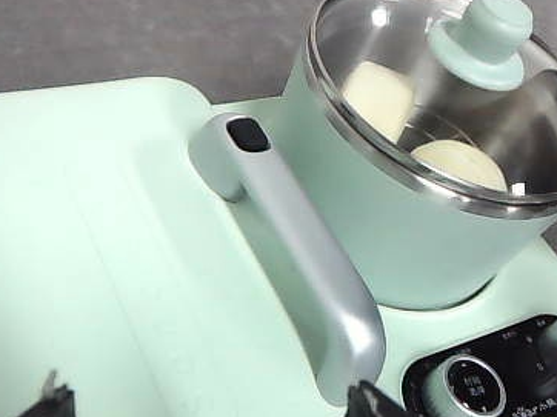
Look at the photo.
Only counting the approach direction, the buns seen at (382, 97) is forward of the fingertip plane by 24.8 cm.
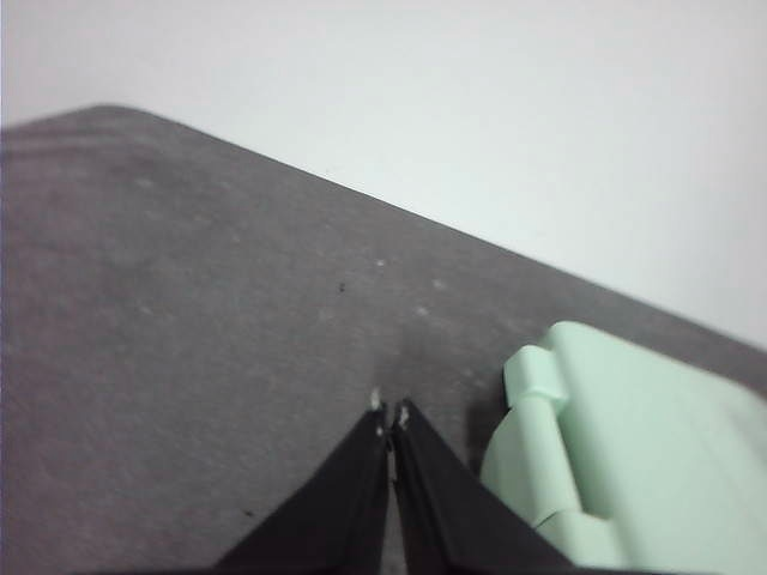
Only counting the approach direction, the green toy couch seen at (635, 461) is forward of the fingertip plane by 8.8 cm.
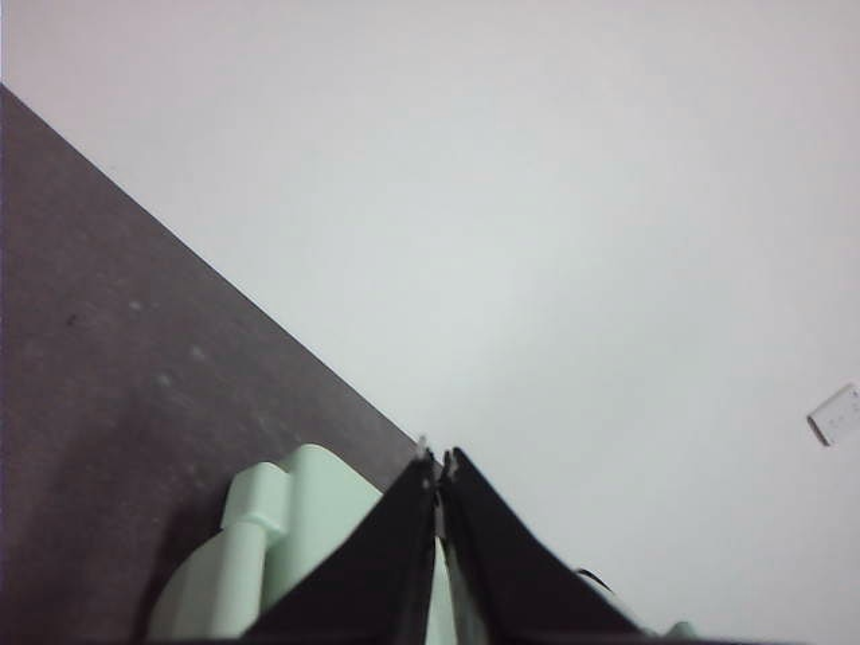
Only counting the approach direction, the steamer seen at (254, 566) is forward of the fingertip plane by 10.4 cm.
